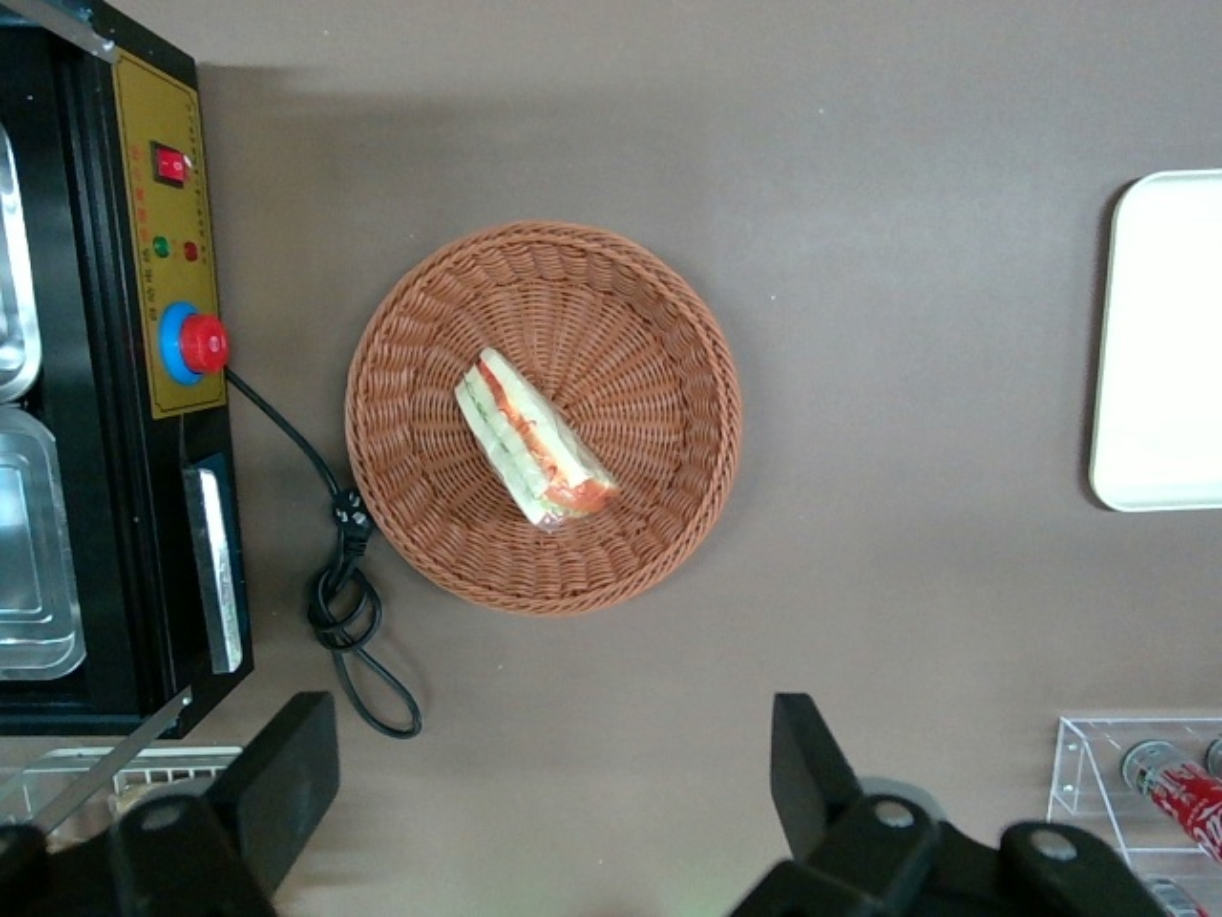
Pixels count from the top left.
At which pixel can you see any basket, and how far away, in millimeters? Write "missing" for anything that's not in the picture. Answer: <650, 306>, 551 mm
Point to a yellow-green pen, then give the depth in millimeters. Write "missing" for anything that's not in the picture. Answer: missing
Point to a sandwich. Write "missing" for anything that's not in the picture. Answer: <535, 442>
